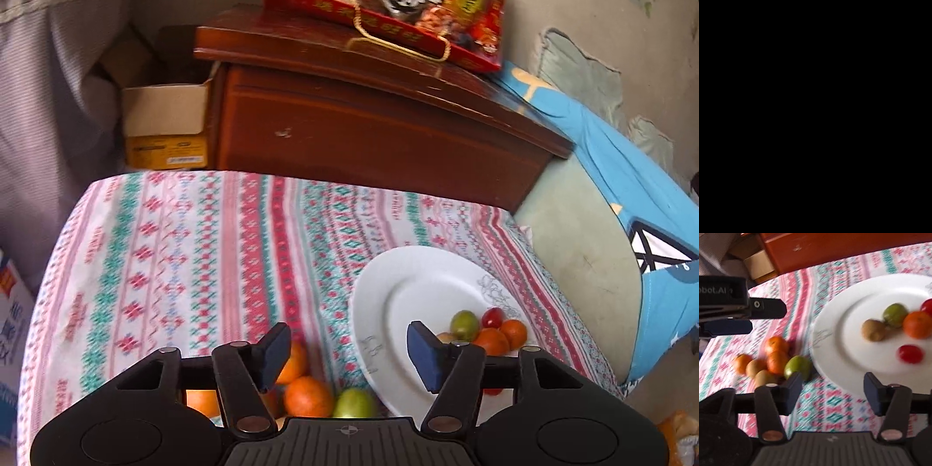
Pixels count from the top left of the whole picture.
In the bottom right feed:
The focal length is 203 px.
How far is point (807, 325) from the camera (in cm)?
29.8
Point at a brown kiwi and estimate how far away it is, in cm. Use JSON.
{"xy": [873, 330], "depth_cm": 21.7}
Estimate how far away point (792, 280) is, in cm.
39.5
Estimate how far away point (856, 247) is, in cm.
36.5
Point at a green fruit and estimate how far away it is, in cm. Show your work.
Location: (894, 314)
Edges: (884, 309), (903, 319)
Span in pixels = sqrt((903 - 884)^2 + (319 - 309)^2) = 21 px
Physical span ≈ 2.5 cm
Depth = focal length * physical span / span in pixels = 203 * 2.5 / 21 = 24.2 cm
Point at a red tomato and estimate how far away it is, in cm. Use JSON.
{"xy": [929, 305], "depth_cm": 22.0}
